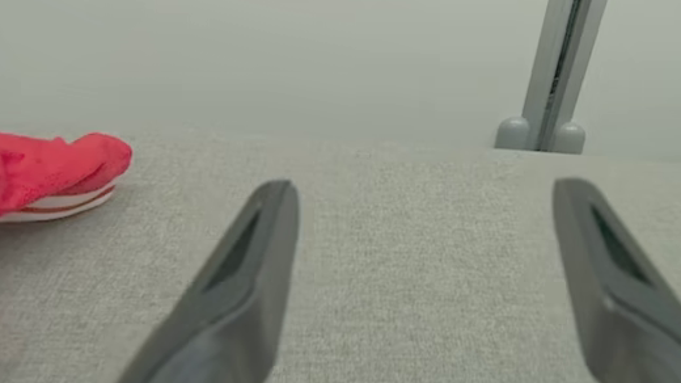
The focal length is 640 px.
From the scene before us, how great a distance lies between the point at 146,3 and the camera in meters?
0.69

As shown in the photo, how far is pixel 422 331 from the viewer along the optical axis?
0.27 metres

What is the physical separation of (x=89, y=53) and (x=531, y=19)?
1.586ft

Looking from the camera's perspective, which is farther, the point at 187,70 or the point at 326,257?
the point at 187,70

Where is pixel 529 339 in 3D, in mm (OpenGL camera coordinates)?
(80, -63, -266)

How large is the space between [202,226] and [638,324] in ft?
0.89

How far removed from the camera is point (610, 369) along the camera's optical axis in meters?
0.08

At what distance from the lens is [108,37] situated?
0.72 metres

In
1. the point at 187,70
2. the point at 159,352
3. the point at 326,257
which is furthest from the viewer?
the point at 187,70

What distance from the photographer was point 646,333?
72mm

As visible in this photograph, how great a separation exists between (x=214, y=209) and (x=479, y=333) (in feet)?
0.49

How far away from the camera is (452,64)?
723 millimetres

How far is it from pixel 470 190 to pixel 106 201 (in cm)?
19.5

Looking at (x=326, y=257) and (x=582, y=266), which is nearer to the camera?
(x=582, y=266)

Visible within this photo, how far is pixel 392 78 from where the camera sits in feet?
2.40

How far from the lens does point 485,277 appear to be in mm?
300

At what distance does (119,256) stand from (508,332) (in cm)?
17.4

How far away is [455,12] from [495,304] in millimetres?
478

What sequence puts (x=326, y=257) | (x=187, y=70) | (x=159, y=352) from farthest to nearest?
1. (x=187, y=70)
2. (x=326, y=257)
3. (x=159, y=352)

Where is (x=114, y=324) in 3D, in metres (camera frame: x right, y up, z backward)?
(-0.086, -0.051, -0.268)

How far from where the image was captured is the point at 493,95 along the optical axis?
74.2 centimetres

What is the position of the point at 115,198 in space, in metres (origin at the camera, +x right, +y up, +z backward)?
(-0.111, -0.003, -0.343)
